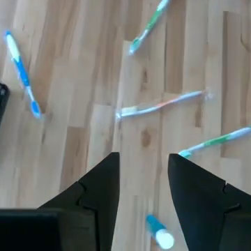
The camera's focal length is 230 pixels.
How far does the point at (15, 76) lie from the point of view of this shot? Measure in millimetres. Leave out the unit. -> 427
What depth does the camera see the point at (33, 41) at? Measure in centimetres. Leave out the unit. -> 44.3
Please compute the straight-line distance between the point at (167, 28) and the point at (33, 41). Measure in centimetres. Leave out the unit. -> 28.0
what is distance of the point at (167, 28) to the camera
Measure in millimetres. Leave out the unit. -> 490
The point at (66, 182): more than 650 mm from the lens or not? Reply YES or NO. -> NO
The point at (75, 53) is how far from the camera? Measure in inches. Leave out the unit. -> 17.8
